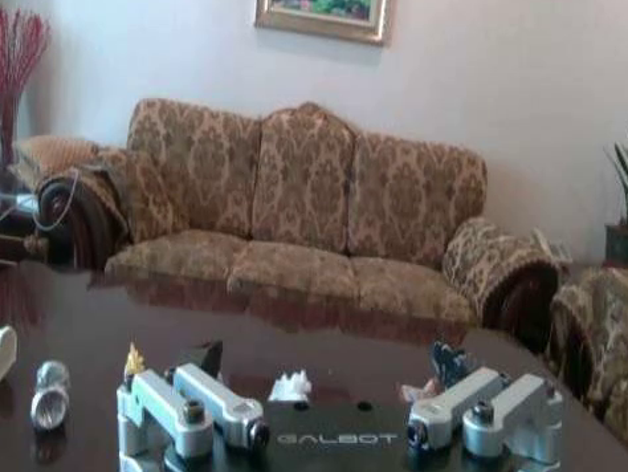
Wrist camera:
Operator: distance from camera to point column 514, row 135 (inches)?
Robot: 106.9
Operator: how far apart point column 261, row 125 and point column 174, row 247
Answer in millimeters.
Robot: 798
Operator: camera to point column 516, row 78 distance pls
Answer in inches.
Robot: 105.2
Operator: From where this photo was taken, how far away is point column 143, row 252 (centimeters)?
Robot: 188.8
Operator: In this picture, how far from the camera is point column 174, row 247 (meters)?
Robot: 1.975
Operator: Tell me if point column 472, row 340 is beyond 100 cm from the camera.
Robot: yes
